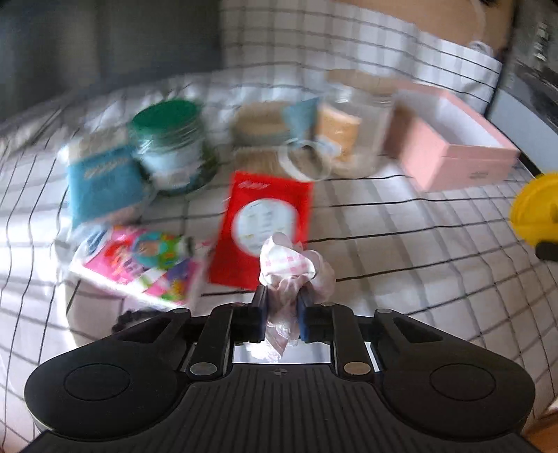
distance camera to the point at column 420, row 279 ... 17.4cm.
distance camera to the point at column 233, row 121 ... 26.9cm.
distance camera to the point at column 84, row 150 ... 15.9cm.
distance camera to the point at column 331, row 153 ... 24.8cm.
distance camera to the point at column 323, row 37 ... 33.0cm.
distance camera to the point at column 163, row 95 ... 31.0cm.
